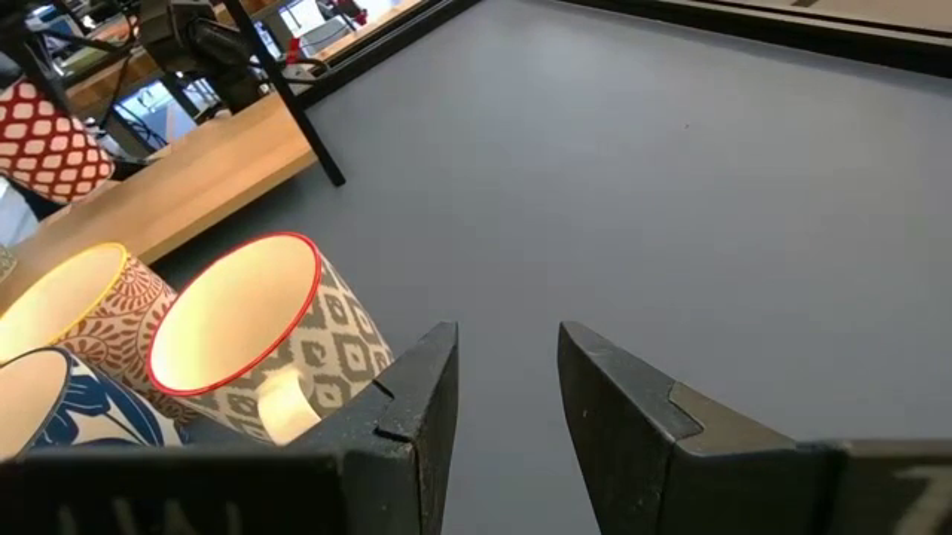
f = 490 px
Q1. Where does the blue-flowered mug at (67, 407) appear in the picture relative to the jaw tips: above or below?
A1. below

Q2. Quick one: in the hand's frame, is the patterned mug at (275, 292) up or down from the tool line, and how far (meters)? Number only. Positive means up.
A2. -0.031

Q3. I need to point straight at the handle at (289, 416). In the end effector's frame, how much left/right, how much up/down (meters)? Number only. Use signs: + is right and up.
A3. -0.080, -0.057

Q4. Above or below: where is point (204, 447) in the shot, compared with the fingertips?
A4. below

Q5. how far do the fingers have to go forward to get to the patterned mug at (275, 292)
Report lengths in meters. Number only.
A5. 0.107

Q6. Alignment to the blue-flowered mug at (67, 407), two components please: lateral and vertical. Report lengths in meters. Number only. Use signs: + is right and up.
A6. -0.196, -0.079

